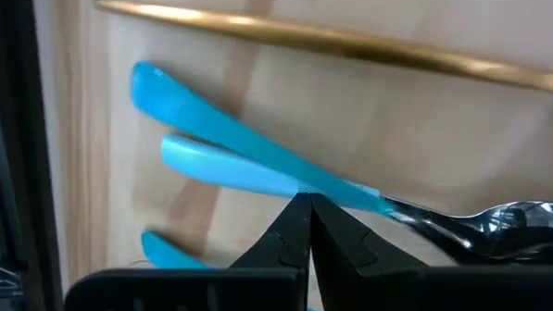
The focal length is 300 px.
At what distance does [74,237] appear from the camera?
17.8 cm

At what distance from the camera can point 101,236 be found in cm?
17.0

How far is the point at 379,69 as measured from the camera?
91 millimetres

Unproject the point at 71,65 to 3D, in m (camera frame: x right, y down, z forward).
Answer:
(-0.084, -0.037, 0.125)

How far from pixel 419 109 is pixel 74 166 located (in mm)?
158

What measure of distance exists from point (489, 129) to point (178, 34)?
10.6 centimetres

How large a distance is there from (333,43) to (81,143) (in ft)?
0.41

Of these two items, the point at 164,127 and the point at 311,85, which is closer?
the point at 311,85

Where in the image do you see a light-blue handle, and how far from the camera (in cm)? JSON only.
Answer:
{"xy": [254, 152], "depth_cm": 11.2}

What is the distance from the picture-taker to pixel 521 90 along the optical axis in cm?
8.2

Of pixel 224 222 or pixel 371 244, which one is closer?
pixel 371 244

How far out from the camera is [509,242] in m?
0.10

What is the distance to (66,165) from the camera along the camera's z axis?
0.500 feet

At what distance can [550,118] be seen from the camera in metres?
0.08

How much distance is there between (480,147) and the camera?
92mm

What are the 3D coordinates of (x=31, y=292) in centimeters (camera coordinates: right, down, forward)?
(-15.6, 8.7, 19.2)

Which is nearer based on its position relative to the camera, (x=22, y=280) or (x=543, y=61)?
(x=543, y=61)
